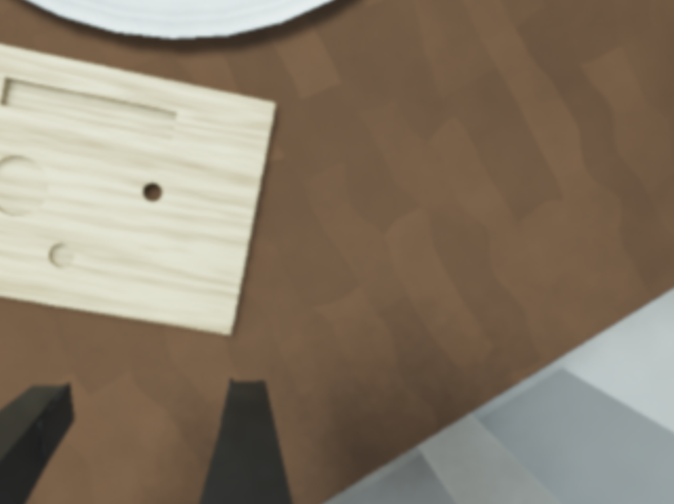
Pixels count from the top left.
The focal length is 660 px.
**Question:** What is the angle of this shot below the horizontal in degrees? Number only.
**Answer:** 79

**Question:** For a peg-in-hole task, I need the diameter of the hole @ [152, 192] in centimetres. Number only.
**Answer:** 0.9

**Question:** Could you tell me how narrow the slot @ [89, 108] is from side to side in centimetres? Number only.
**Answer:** 1.2

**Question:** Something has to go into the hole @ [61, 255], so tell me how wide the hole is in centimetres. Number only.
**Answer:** 1.1

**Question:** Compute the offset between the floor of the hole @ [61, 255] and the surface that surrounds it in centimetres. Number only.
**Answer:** 0.6

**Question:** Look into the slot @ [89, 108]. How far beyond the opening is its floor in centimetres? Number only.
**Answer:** 0.8

